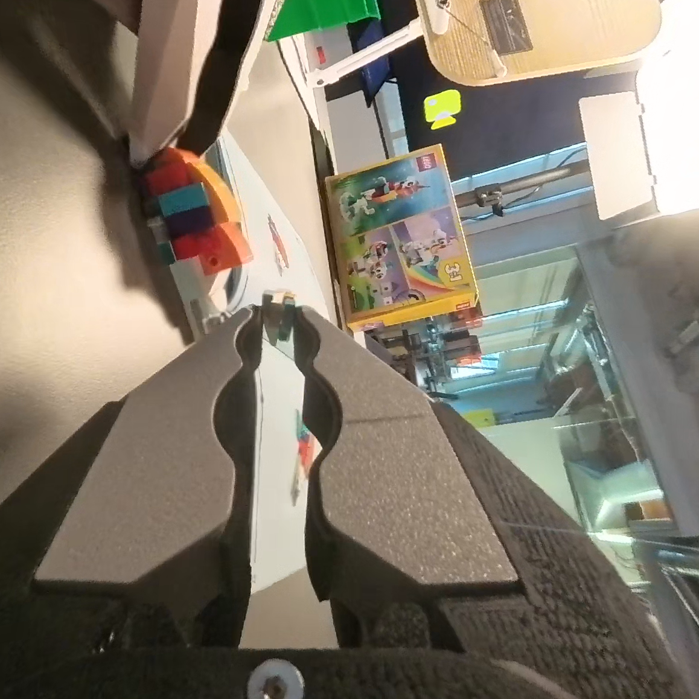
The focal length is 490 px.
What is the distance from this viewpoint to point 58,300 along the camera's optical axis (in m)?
0.119

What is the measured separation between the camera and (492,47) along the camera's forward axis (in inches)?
20.85

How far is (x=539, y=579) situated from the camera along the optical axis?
0.225ft

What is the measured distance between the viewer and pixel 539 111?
2.163 m

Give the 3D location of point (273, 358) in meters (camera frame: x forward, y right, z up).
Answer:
(0.253, -0.043, -0.005)

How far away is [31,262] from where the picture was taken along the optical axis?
0.366ft

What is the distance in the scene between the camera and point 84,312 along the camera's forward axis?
0.418 feet

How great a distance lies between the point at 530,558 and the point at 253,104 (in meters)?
0.372

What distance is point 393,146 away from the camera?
13.555ft

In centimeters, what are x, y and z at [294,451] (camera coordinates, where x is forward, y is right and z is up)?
(25.0, -3.1, -5.3)

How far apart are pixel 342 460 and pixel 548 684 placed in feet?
0.129

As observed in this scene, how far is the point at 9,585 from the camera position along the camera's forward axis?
0.189 feet

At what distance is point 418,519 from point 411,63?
6.796 ft

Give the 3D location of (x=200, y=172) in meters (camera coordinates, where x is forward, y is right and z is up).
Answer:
(0.170, -0.055, 0.064)

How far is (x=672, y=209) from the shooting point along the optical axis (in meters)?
0.638
